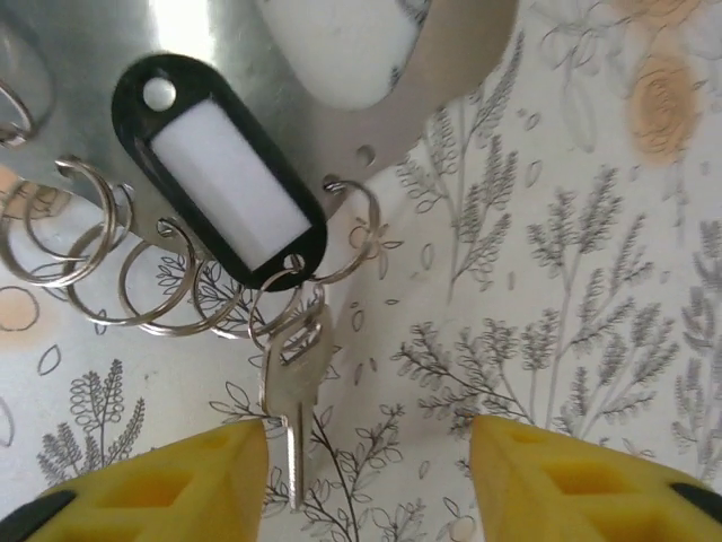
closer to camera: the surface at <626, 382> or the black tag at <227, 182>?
black tag at <227, 182>
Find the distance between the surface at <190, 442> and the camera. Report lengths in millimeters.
79
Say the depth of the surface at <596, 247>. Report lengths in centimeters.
12.9
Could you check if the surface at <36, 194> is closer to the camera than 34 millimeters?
No
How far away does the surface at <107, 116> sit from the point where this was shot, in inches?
3.2
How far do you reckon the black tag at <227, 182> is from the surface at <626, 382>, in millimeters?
140
